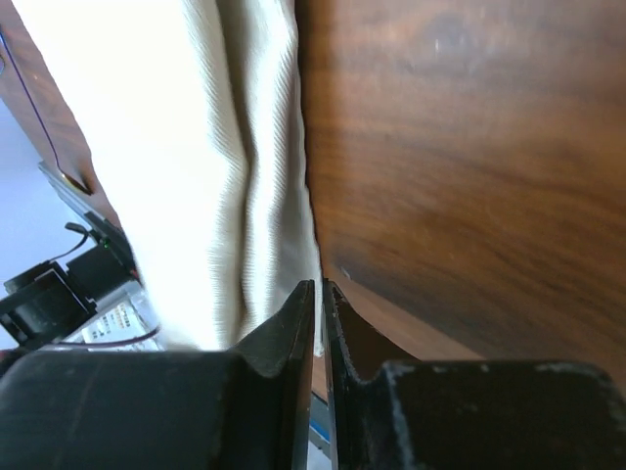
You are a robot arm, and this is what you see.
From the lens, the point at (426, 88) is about 8.5 cm away.
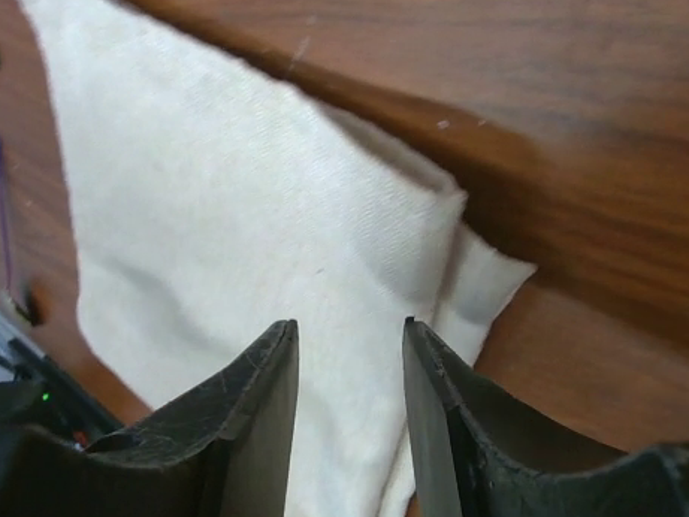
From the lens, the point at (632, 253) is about 14.0 cm away.
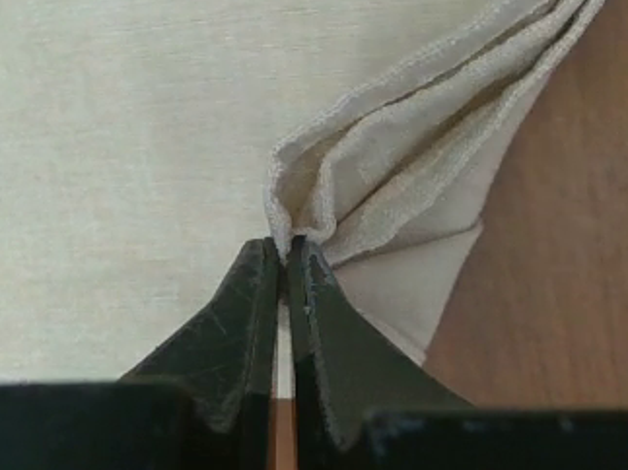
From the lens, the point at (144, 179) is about 20.7 cm away.
